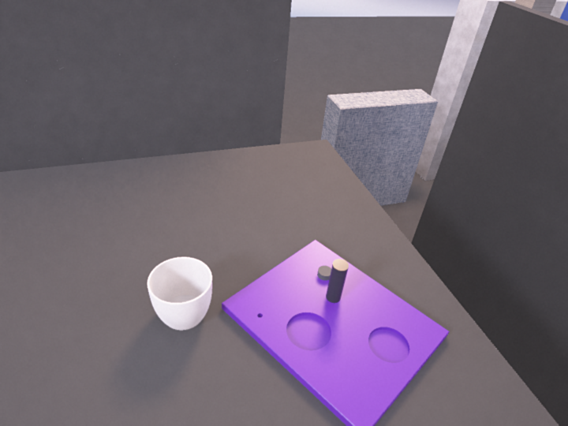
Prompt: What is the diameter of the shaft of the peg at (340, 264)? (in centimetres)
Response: 1.4

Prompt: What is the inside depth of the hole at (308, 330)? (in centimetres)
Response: 0.4

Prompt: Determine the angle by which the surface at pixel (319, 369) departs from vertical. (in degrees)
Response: 90

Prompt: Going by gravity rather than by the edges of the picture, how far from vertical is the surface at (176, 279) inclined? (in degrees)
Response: 10

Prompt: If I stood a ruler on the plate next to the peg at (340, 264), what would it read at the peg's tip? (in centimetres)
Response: 4.4

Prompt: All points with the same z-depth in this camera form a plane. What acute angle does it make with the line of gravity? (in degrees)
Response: 39

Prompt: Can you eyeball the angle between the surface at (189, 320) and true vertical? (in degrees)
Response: 12

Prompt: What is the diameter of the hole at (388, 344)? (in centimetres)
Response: 3.5

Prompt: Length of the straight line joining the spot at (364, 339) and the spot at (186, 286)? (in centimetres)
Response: 16.7

